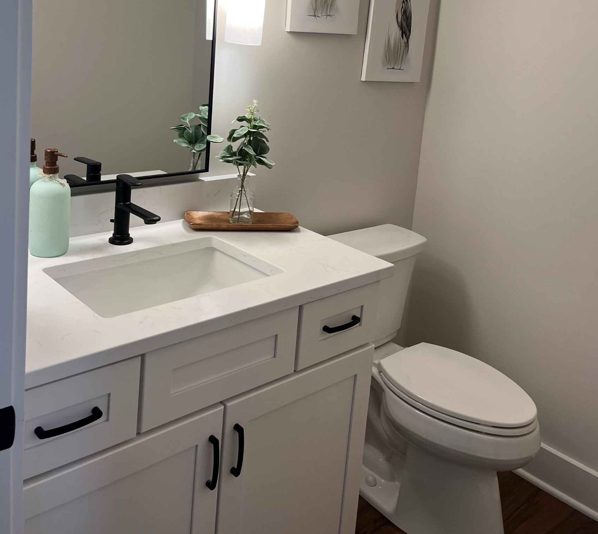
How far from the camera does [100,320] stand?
1057 mm

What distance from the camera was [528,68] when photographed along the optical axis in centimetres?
200

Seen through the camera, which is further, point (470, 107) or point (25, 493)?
point (470, 107)

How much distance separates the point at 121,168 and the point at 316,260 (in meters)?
0.51

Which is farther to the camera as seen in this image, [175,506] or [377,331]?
[377,331]

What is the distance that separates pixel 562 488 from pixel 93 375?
176 centimetres

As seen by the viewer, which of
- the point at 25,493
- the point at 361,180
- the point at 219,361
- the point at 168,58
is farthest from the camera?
the point at 361,180

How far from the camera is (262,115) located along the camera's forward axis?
1776 mm

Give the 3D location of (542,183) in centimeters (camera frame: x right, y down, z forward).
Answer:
(78, -27, 202)

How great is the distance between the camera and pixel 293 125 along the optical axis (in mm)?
1874

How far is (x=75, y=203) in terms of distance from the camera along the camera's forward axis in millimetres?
1433

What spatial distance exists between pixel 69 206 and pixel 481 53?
1.47 meters

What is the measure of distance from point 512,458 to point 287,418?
2.25ft

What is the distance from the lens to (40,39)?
1.30 metres

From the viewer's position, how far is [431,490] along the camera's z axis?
1880 millimetres

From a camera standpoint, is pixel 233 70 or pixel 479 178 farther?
pixel 479 178

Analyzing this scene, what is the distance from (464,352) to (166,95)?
4.79ft

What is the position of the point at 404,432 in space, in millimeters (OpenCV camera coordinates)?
(294, 463, 1779)

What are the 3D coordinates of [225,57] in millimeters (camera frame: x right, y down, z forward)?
(-189, -539, 1625)

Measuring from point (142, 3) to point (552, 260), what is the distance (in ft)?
4.73

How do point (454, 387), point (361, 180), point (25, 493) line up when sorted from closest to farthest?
1. point (25, 493)
2. point (454, 387)
3. point (361, 180)

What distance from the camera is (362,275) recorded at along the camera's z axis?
137cm

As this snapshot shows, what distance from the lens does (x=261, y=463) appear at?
134 centimetres
